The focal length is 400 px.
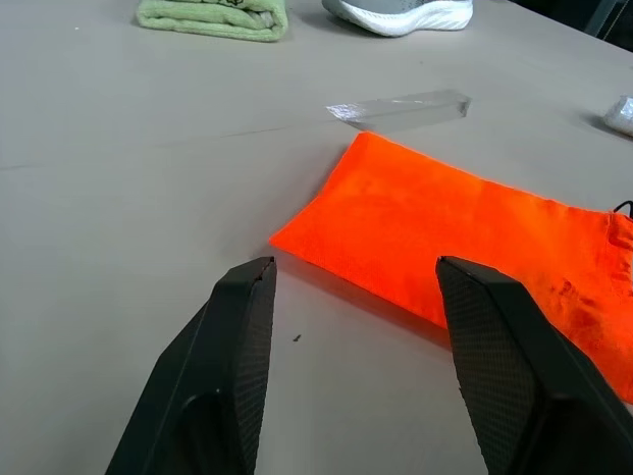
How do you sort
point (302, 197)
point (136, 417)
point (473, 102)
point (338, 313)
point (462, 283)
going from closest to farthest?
point (136, 417)
point (462, 283)
point (338, 313)
point (302, 197)
point (473, 102)

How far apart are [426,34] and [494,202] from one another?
0.427 meters

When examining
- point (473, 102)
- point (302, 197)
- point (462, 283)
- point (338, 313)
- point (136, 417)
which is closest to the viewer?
point (136, 417)

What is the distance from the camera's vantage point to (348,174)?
0.823 ft

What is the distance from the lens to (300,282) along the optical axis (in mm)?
193

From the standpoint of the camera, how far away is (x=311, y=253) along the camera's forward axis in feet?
0.625

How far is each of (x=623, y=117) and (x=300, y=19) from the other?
0.395m

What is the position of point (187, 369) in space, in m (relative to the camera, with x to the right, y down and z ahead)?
(-0.021, 0.021, 0.064)

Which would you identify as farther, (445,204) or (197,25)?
(197,25)

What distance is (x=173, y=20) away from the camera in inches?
16.89

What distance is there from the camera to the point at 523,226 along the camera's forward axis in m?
0.238

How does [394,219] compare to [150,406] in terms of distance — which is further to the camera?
[394,219]

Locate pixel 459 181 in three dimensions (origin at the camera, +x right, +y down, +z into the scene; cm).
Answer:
(9.4, -3.7, 26.5)

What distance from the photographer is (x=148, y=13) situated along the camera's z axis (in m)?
0.423

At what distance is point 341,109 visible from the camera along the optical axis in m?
0.353

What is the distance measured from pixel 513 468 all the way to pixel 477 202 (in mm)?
207

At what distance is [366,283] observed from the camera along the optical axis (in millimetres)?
184

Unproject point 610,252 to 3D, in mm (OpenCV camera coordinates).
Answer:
(171, 9, 231)

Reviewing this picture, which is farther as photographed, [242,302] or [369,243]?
[369,243]

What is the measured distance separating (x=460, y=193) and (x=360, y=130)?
10.7 cm

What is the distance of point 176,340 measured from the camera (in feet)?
0.228

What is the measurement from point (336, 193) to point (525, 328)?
0.171 metres

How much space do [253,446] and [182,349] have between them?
0.022m
